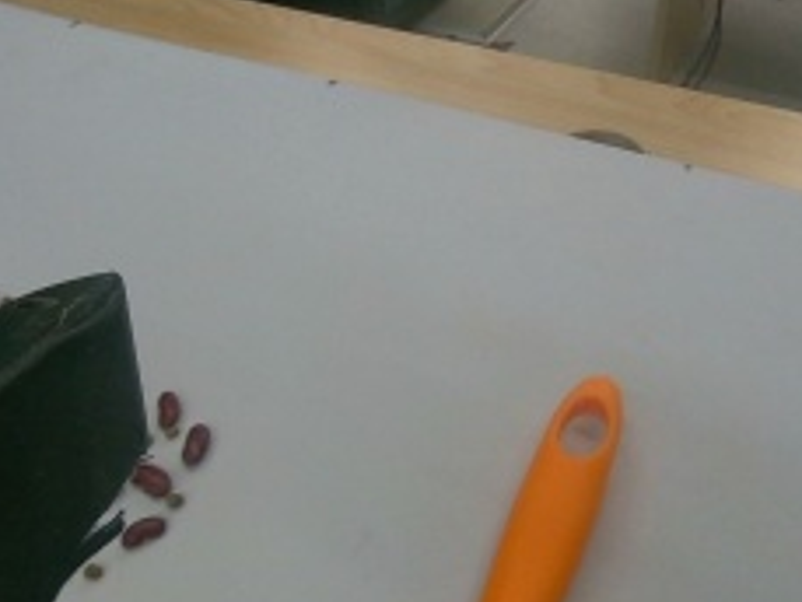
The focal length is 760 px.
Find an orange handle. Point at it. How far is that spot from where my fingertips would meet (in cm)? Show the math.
Where the fingertips would meet: at (514, 348), depth ≈ 11.2 cm
Orange handle: at (537, 558), depth ≈ 21.9 cm
Forward = object depth - fingertip depth = 21.9 - 11.2 = 10.7 cm
Right of the fingertips ≈ 1.5 cm
Down from the fingertips ≈ 6.7 cm
Total distance = sqrt(forward^2 + right^2 + down^2) = sqrt(10.7^2 + 1.5^2 + 6.7^2) = 12.7 cm
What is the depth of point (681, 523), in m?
0.240
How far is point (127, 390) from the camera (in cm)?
8.4
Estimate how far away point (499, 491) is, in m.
0.249
